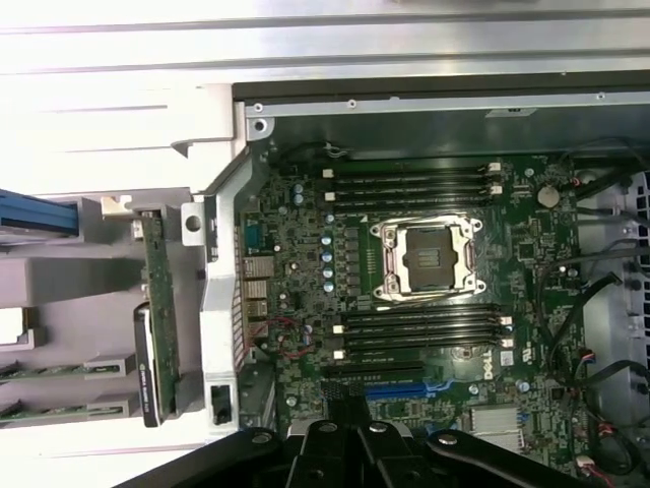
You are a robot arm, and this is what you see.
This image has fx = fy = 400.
How far apart are the spot at <267, 33> and the spot at <584, 164> in real space, point to point (centimeters)? Approximately 33 centimeters.
What is the Euclidean distance between the spot at <27, 39> and the spot at <101, 359> (centimeters)? Approximately 31 centimeters.
How far from the camera would you say the spot at <49, 177> is (centimeters)? Approximately 37 centimeters.
